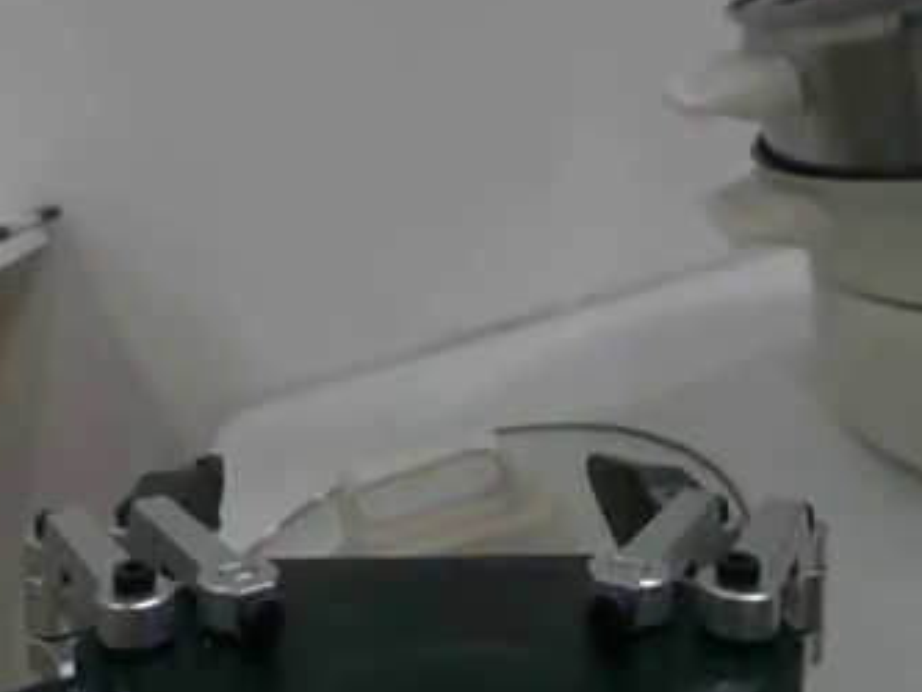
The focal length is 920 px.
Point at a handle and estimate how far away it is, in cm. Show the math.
Pixel: (748, 87)
Opposite edges: (668, 88), (798, 88)
Size in the image = 798 - 668 = 130 px
Physical size ~ 5.7 cm
Depth = focal length * physical size / size in the image = 920 * 5.7 / 130 = 40.3 cm
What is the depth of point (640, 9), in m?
0.692
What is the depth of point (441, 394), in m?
0.675
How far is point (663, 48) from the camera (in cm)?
69.8
